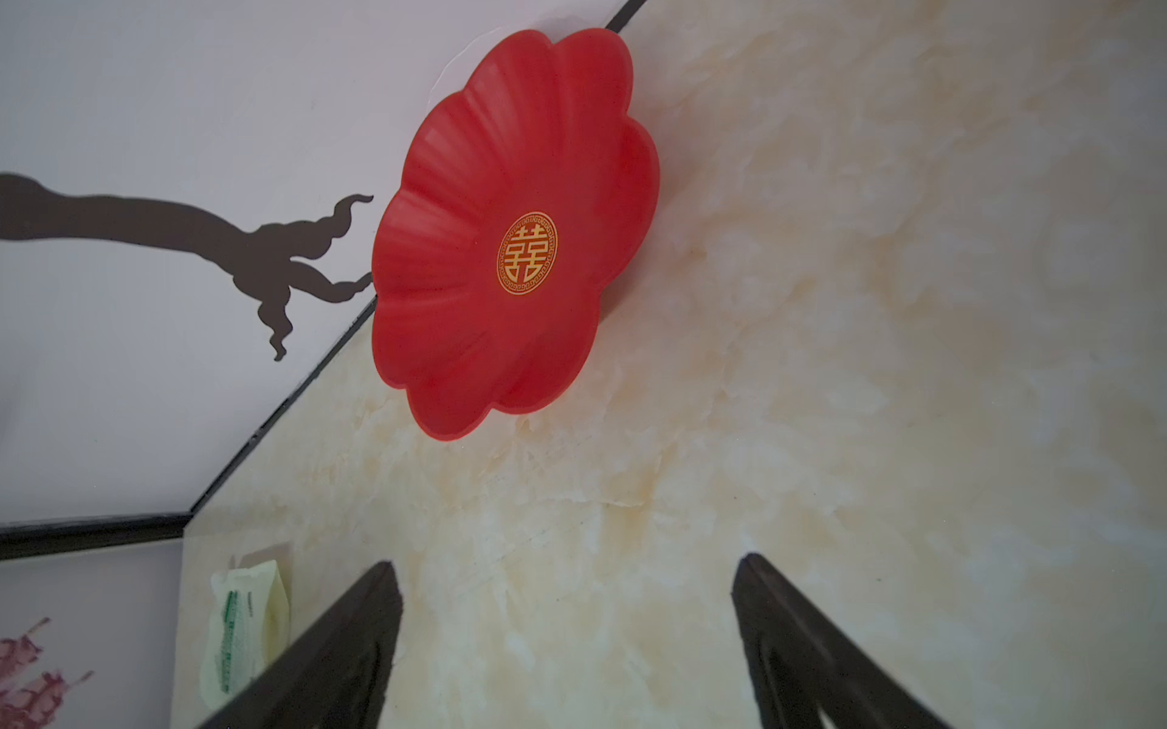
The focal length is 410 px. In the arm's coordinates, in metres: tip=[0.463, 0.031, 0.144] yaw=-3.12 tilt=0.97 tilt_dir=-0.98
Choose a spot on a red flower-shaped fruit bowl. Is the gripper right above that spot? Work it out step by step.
Red flower-shaped fruit bowl: pixel (520, 211)
Going straight down, the gripper lands at: (730, 530)
Offset right in the picture ≈ -0.130 m
Offset up in the picture ≈ 0.209 m
Picture right, in the arm's axes = (cos(yaw), sin(yaw)) = (cos(-3.12), sin(-3.12)) = (-1.000, -0.022)
Picture up, in the arm's axes = (-sin(yaw), cos(yaw)) = (0.022, -1.000)
Move = offset right * picture right + offset up * picture up = -0.130 * (-1.000, -0.022) + 0.209 * (0.022, -1.000) = (0.135, -0.206) m
Goal = tip + move = (0.463, 0.031) + (0.135, -0.206) = (0.598, -0.175) m
Distance to move = sqrt(0.135^2 + (-0.206)^2) = 0.246 m
Lined up (within 0.02 m)? 0.246 >= 0.02, so no
